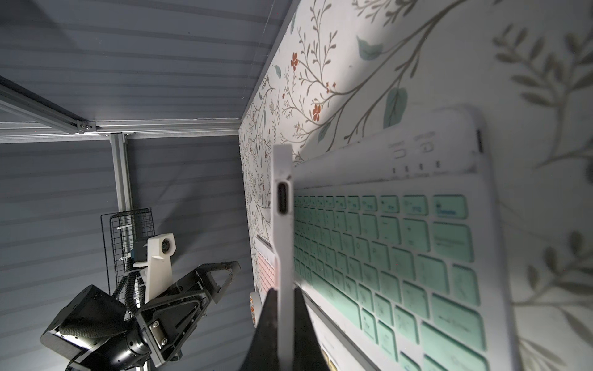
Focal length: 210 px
Query: How far does the mint-green keypad at 385,250 lie from the point of view of this shot, in centimeters?
Result: I'd say 12.4 cm.
Query: Let me know the depth of the spot at 494,179. Report lengths in centimeters.
Result: Approximately 7.6 cm.
Query: Which is farther away in this picture, the spot at 119,113 or the spot at 533,63?
Result: The spot at 119,113 is the farther one.
Query: Which one is farther, camera-wise: the spot at 532,356 or the spot at 197,298?
Result: That's the spot at 197,298.
Query: please estimate depth for the spot at 145,29
Report lengths in centimeters.
Result: Roughly 27.7 cm from the viewpoint.
Query: How far away from the viewer does the spot at 307,91 sit, in centimeters?
Result: Looks like 20.5 cm.
